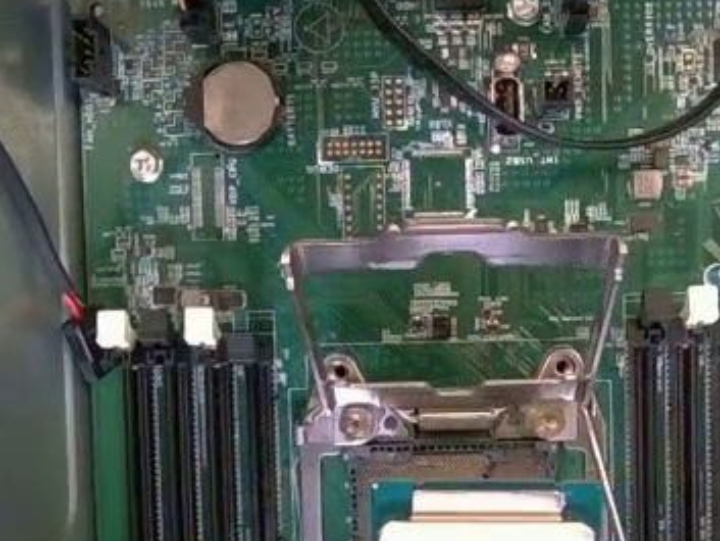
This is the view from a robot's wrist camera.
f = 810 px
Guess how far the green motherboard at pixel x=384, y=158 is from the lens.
Approx. 204 mm
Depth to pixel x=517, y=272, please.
Approx. 199 mm
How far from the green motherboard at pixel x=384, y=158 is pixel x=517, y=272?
Approx. 44 mm
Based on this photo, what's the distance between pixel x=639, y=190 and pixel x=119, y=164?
Approx. 130 mm
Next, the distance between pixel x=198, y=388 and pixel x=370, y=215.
Approx. 61 mm
